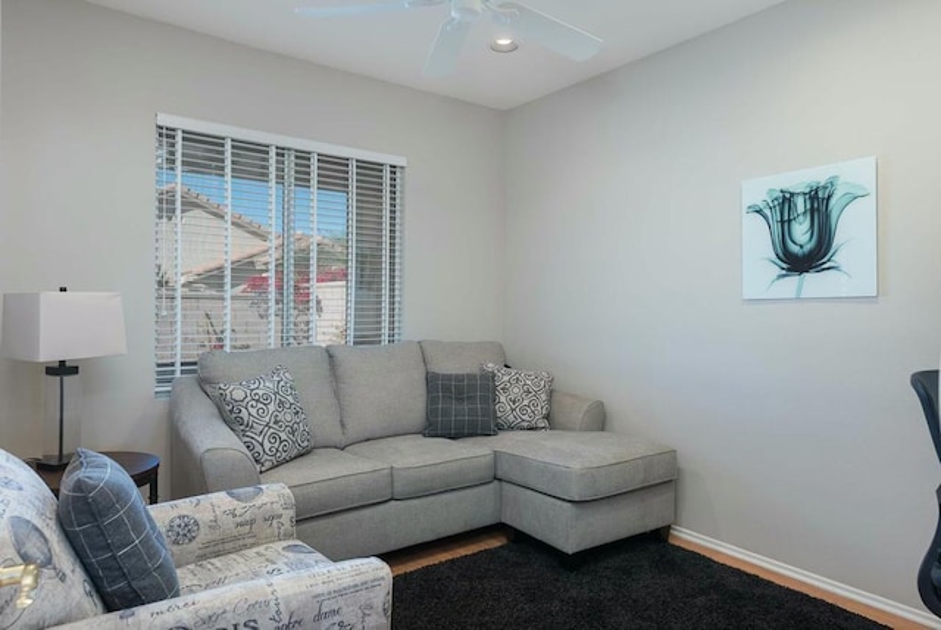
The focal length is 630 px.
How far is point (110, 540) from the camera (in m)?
1.394
